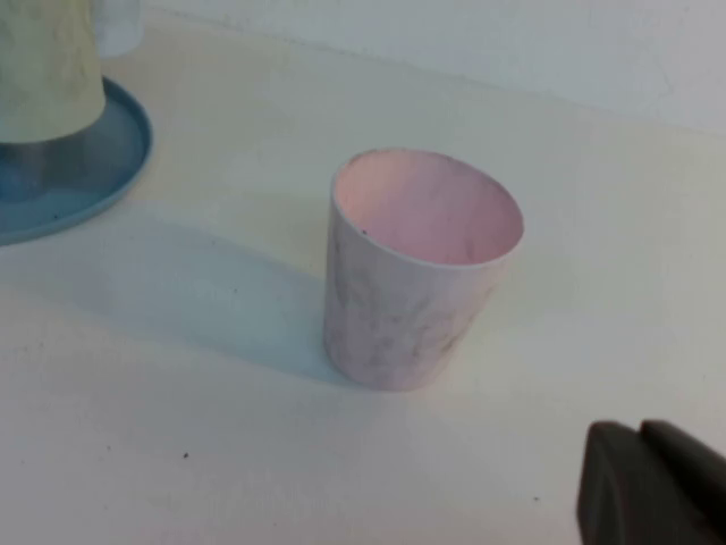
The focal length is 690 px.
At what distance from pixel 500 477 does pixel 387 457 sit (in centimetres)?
5.0

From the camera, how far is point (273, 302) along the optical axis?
1.129ft

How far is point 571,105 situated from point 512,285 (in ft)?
0.89

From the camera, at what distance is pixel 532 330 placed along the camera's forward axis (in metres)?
0.37

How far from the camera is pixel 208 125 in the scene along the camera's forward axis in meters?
0.46

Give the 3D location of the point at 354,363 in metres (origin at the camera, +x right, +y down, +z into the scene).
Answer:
(-0.003, 0.034, 0.306)

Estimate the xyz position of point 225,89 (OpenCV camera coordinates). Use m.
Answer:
(-0.097, -0.142, 0.495)

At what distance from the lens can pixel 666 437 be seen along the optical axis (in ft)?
0.35

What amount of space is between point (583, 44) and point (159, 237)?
0.39 meters

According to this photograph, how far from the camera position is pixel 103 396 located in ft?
0.93

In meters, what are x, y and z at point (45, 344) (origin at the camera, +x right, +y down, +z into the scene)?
(-0.135, 0.024, 0.297)

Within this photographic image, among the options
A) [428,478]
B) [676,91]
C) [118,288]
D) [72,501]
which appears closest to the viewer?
[72,501]

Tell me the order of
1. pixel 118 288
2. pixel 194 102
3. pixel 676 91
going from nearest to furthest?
pixel 118 288 < pixel 194 102 < pixel 676 91

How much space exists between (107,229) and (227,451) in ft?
0.48

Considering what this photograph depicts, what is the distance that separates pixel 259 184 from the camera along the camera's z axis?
417 millimetres

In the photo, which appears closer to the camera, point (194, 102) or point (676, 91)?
point (194, 102)

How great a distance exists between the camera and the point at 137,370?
29.6cm

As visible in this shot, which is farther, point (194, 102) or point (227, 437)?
point (194, 102)

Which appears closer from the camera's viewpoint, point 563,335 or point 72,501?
point 72,501

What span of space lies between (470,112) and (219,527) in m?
0.39

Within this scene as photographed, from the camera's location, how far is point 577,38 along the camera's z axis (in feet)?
1.84

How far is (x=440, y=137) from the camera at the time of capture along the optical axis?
506mm

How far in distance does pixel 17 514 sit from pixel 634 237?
387 millimetres
